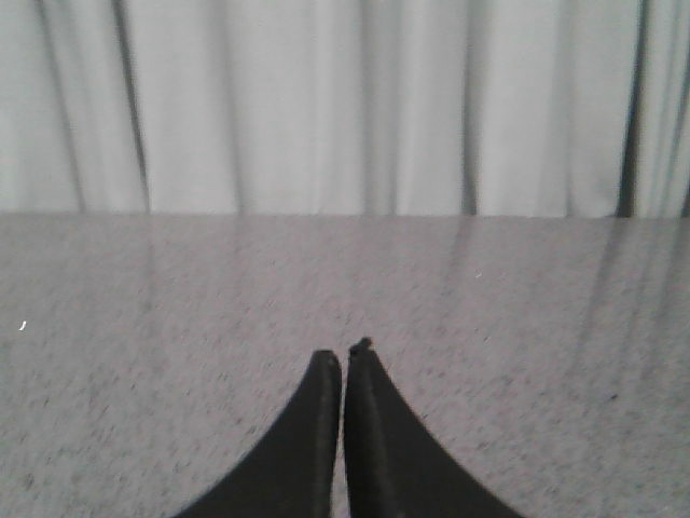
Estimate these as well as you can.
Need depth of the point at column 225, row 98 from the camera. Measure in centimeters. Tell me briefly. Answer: Depth: 59.9 centimetres.
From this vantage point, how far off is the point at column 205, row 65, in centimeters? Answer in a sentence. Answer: Its depth is about 56.7 centimetres.
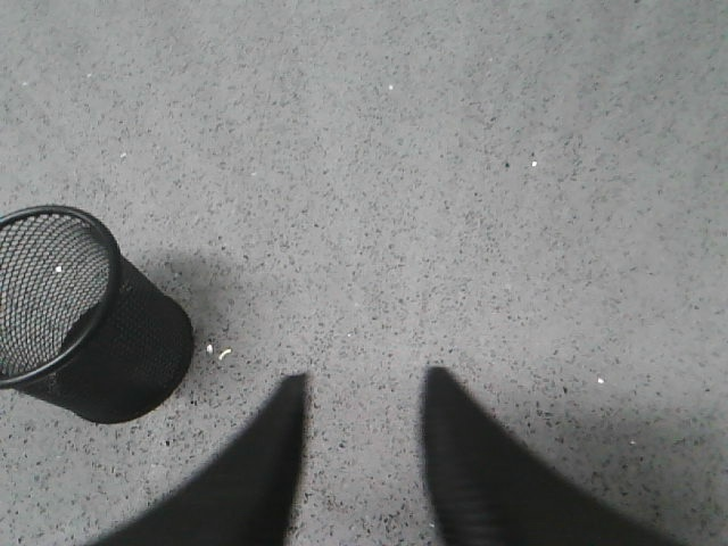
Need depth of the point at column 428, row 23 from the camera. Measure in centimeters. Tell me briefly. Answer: Depth: 44.5 centimetres.
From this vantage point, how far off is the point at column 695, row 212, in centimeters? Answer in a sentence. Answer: Its depth is about 34.2 centimetres.
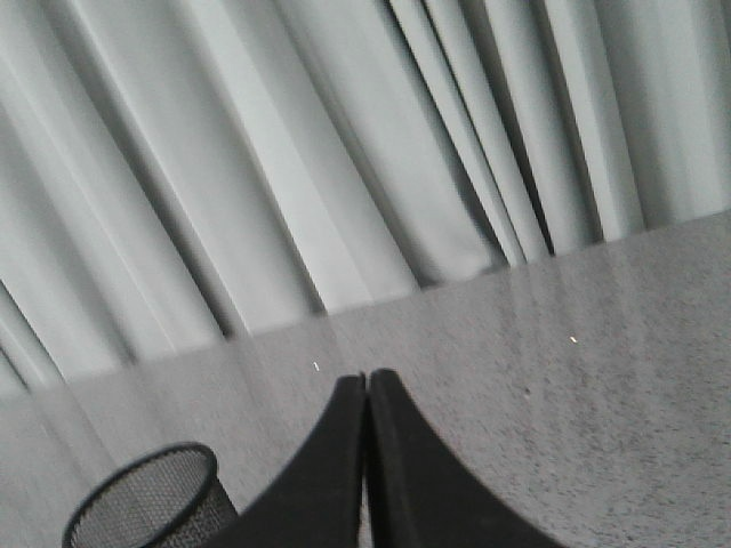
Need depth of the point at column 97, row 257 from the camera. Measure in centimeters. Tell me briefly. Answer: Depth: 79.3 centimetres.
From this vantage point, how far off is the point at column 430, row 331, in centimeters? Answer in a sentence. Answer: Its depth is about 59.0 centimetres.
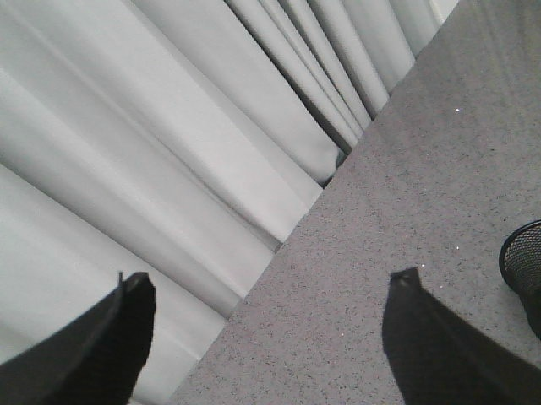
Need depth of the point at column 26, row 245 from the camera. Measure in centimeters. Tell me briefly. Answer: Depth: 45.7 centimetres.
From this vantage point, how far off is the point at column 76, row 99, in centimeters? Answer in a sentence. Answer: Its depth is about 48.8 centimetres.
